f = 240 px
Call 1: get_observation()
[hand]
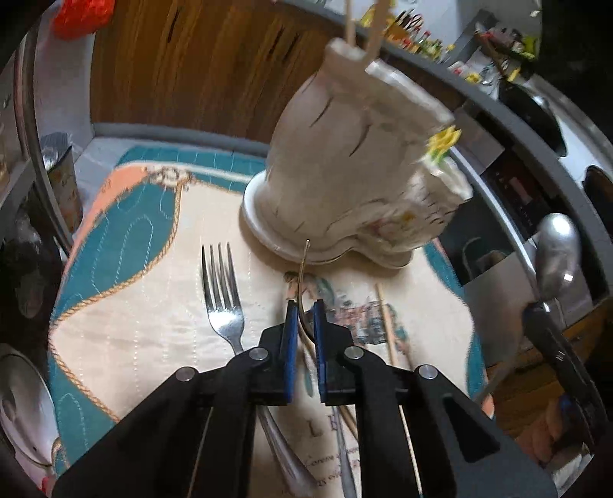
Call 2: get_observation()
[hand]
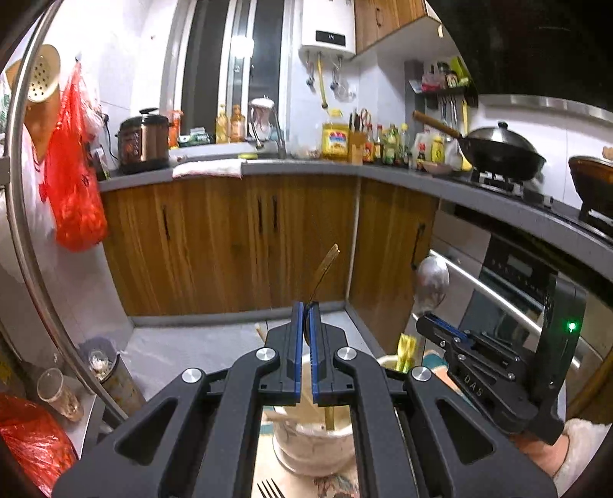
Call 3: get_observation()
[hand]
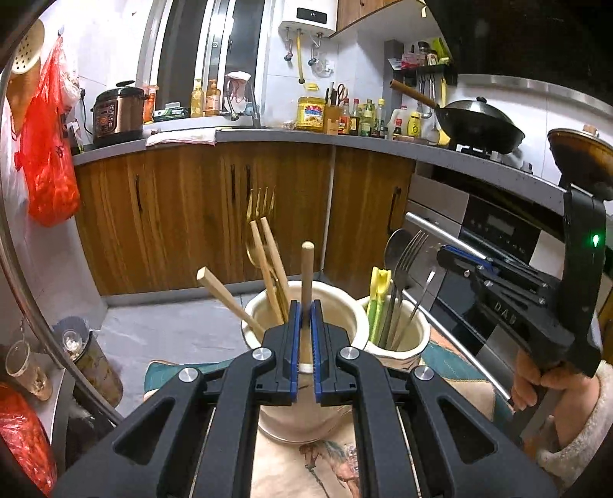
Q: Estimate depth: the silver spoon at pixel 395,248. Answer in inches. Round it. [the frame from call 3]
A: 9
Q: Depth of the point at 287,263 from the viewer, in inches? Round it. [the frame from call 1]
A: 7
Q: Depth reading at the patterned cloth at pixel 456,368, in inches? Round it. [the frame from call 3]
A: 10
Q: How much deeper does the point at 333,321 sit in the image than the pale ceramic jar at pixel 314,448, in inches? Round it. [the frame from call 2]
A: 42
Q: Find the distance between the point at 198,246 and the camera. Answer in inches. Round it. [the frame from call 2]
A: 37
